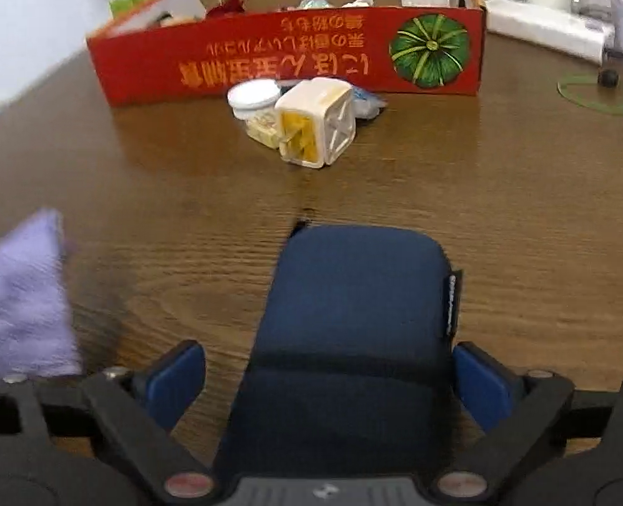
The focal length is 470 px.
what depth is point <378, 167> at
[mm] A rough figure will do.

270 millimeters

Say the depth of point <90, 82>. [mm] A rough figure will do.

462 millimeters

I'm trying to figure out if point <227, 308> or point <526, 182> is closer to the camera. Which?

Point <227, 308>

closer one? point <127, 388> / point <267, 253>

Point <127, 388>

